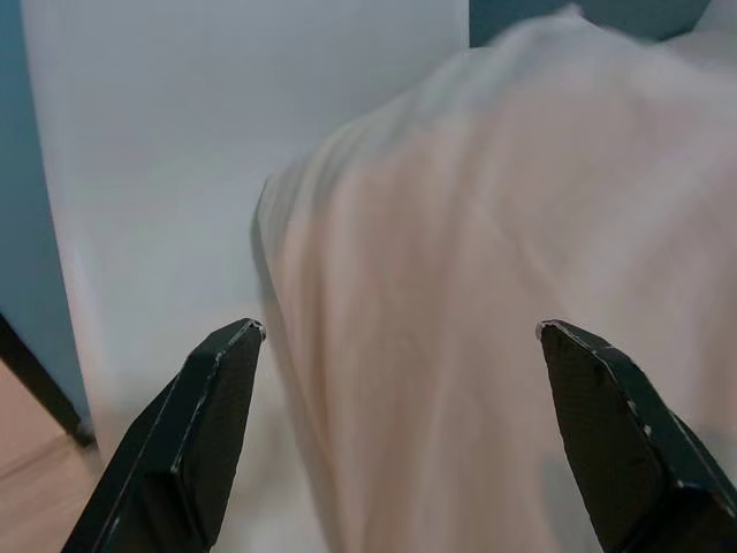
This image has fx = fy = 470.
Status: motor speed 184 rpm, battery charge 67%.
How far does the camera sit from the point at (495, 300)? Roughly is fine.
190 millimeters.

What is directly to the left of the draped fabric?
A smooth, whitish flat surface is directly to the left of the fabric.

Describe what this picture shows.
A close, slightly blurry view of draped pale pinkish-white fabric beside a smooth whitish surface, with two dark gripper fingers reaching in from the bottom and blue-grey areas behind.

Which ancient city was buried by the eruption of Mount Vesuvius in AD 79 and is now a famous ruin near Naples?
The city was Pompeii.

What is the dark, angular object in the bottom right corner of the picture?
It is one of the gripper's fingers.

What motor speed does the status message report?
The reported motor speed is 184 rpm.

